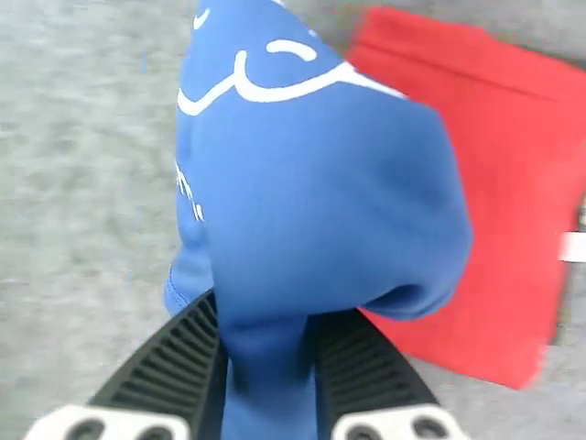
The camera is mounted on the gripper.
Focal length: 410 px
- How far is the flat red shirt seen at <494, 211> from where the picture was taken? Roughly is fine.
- 216 millimetres
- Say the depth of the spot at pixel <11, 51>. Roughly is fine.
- 237 millimetres
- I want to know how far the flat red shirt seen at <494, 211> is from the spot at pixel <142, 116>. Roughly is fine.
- 204 millimetres
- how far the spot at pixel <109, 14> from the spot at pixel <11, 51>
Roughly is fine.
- 61 millimetres
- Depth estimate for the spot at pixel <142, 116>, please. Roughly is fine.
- 242 millimetres
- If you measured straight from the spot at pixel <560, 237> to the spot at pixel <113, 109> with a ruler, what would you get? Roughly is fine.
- 258 millimetres
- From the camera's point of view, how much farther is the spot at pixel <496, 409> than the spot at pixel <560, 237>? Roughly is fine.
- 48 millimetres
